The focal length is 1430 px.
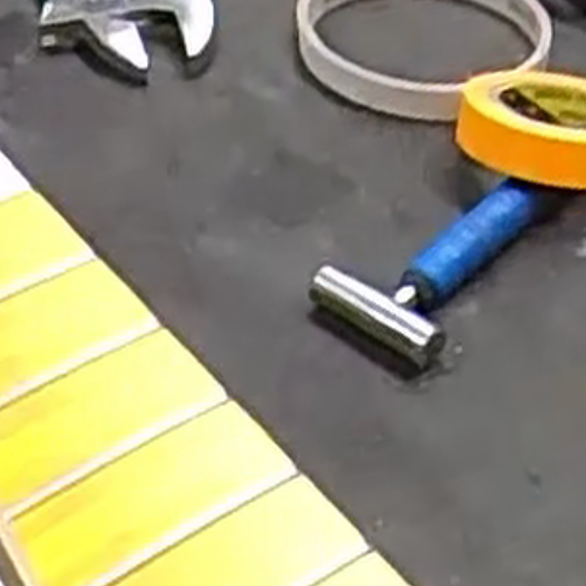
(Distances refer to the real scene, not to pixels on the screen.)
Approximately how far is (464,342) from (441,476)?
52 mm

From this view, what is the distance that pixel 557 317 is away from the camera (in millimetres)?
398

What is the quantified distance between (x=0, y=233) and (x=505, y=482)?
0.14 m

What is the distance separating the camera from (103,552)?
0.27 metres

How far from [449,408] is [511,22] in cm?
18.7

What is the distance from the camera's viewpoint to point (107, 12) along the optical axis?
19.53 inches

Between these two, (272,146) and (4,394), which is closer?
(4,394)

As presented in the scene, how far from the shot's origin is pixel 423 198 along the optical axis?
1.435 ft

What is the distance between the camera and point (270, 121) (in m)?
0.47

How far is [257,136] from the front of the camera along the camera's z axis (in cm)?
46.3

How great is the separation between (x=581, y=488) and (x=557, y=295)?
0.07 m

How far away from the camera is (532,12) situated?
1.648 feet

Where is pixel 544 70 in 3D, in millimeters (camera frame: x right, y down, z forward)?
(82, -73, 462)

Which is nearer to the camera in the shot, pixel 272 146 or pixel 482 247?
pixel 482 247

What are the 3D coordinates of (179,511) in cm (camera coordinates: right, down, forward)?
(-2.1, 4.2, 27.5)

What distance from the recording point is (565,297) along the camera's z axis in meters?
0.40

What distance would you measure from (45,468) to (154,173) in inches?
7.28

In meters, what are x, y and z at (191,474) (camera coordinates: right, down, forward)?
(-0.020, 0.035, 0.282)

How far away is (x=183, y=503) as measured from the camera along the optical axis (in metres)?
0.28

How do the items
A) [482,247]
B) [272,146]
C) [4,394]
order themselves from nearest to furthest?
[4,394], [482,247], [272,146]

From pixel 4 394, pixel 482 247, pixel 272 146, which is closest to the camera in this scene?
pixel 4 394
